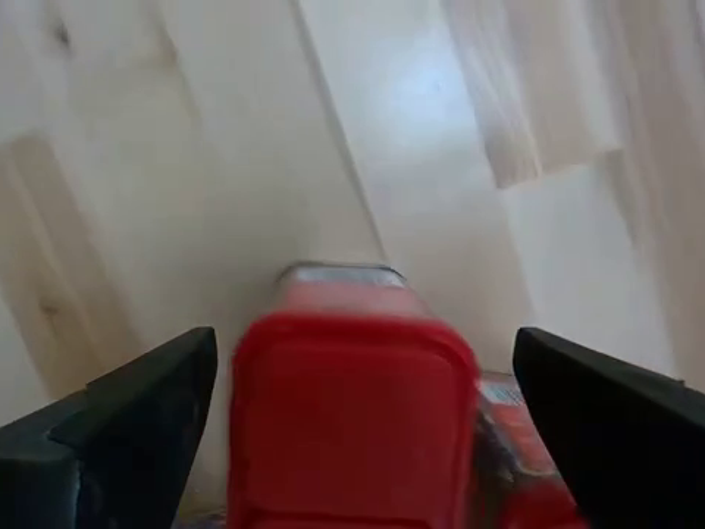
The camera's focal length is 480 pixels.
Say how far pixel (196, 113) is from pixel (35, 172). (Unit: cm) 6.0 cm
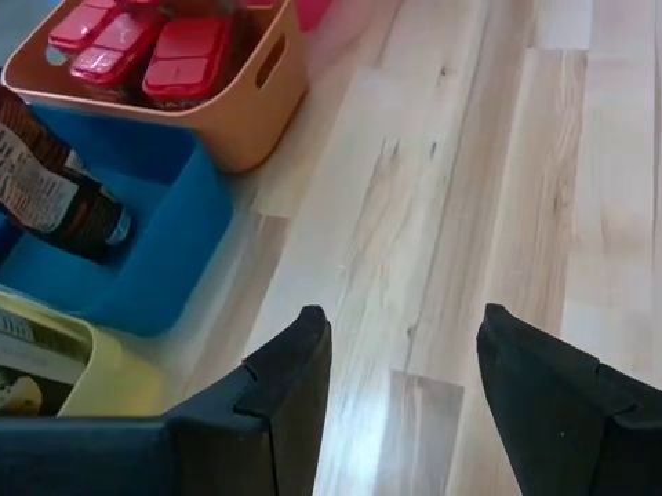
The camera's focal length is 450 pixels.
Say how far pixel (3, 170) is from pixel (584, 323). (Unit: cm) 33.5 cm
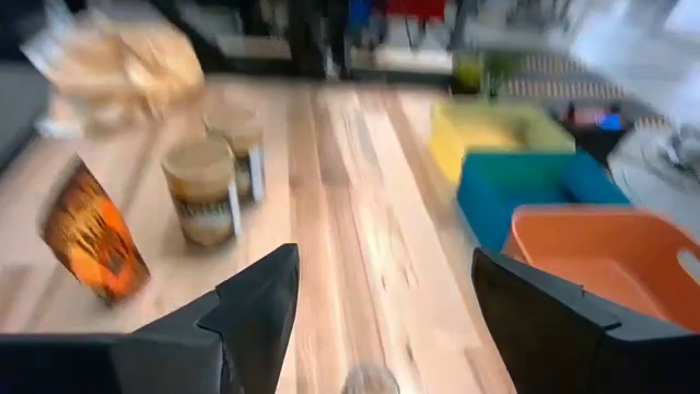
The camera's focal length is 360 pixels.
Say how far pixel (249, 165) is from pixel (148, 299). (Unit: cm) 16.2 cm
